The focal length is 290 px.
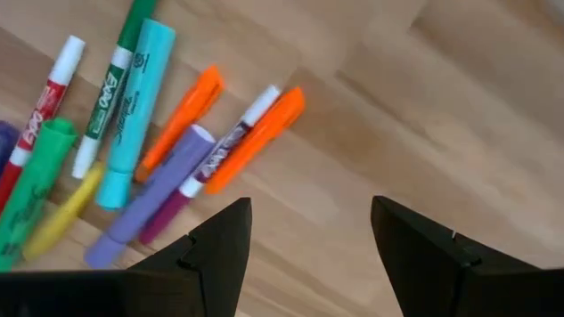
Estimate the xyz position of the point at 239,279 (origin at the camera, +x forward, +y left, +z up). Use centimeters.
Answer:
(8.8, 1.3, -3.7)

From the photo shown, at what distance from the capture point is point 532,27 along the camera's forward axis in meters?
0.177

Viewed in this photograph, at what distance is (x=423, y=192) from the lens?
0.648 feet

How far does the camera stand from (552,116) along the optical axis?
0.610 ft

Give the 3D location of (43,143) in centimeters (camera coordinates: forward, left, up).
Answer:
(18.5, 15.3, 0.9)

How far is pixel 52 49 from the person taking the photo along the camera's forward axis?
18.8 centimetres

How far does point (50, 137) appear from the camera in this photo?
184 millimetres

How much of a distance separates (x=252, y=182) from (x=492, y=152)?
16.5 centimetres

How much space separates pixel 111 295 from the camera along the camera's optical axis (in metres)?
0.036

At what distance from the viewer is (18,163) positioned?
0.627 feet

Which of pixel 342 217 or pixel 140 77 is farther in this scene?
pixel 342 217

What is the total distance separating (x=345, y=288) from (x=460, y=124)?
142 mm

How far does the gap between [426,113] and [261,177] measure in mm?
118

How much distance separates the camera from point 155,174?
190mm

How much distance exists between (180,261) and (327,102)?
15.0 centimetres

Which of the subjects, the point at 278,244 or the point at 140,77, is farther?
the point at 278,244

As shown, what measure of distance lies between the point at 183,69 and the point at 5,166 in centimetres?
13.5

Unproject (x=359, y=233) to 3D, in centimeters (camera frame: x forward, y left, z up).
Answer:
(20.4, -5.5, -5.4)

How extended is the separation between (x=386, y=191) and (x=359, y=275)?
66 mm

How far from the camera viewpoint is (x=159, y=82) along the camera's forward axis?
0.183 meters
